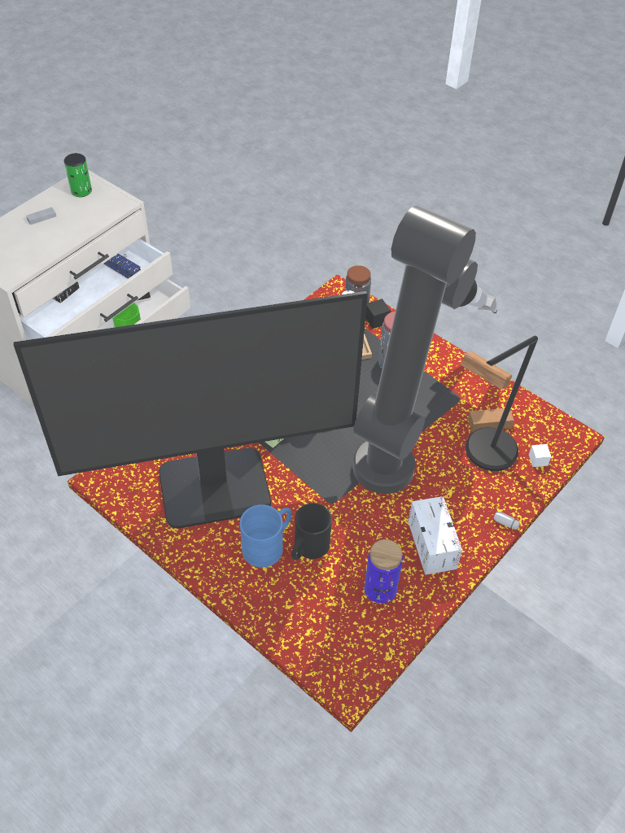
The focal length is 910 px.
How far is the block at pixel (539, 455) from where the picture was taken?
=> Close to 1.96 m.
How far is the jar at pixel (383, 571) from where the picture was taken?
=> Close to 1.67 m.
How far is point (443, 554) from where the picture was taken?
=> Close to 1.76 m.
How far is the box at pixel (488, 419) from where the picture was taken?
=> Close to 2.03 m.
